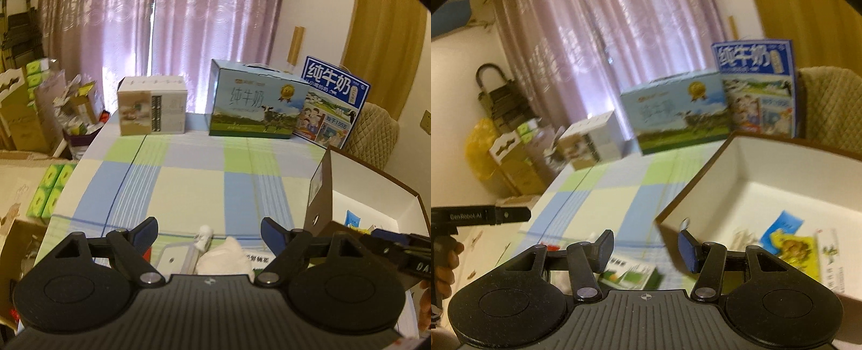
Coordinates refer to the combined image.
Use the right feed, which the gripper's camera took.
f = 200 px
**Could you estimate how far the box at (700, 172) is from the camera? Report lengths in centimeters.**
Looks like 28 cm.

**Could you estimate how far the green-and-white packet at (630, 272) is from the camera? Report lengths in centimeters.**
Looks like 28 cm.

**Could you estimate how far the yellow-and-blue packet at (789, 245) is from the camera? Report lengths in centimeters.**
Looks like 23 cm.

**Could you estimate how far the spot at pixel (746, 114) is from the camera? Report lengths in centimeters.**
Looks like 51 cm.

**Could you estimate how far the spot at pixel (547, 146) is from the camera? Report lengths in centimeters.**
Looks like 128 cm.

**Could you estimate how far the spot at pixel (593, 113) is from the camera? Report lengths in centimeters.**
Looks like 161 cm.

